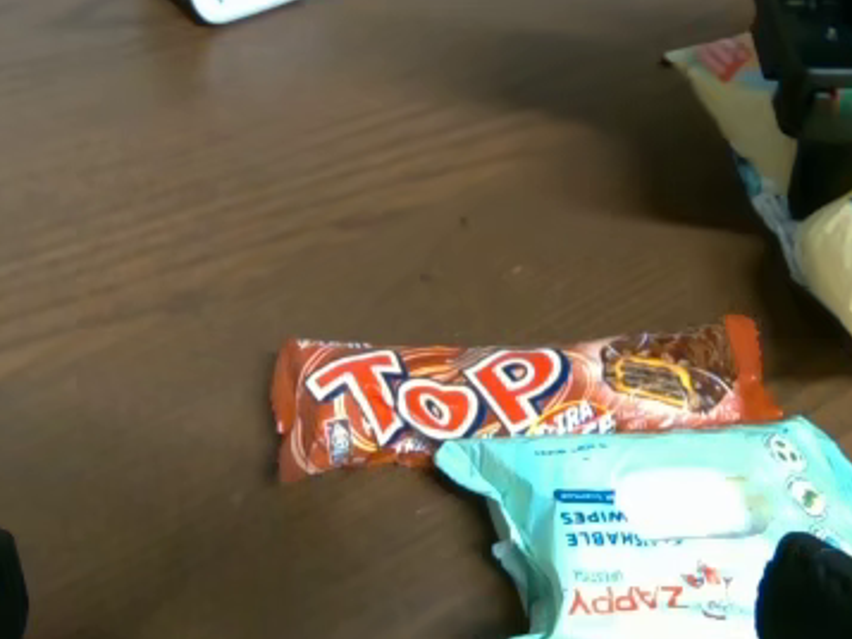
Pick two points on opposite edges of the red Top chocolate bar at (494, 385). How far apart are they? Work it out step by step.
True size ≈ 17.2 cm
Opposite edges: (275, 412), (761, 353)
Size in pixels = √((761 - 275)² + (412 - 353)²) = 490 px
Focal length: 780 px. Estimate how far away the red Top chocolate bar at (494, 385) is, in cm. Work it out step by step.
Depth = focal length × true size / size in pixels = 780 × 17.2 / 490 = 27.4 cm
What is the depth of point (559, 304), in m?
0.308
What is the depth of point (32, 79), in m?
0.405
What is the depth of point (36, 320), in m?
0.296
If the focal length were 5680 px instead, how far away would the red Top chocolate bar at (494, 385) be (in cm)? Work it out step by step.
Depth = focal length × true size / size in pixels = 5680 × 17.2 / 490 = 199.4 cm
